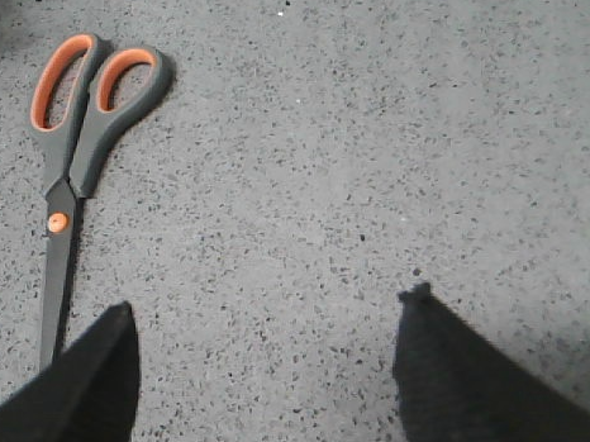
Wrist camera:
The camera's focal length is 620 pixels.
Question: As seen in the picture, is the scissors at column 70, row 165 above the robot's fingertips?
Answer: yes

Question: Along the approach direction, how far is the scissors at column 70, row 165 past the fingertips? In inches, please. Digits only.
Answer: 8.2

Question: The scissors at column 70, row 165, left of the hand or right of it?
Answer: left

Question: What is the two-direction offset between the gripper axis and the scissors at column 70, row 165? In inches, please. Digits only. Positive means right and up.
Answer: (-4.0, -1.5)

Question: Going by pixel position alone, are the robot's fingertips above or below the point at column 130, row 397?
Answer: above

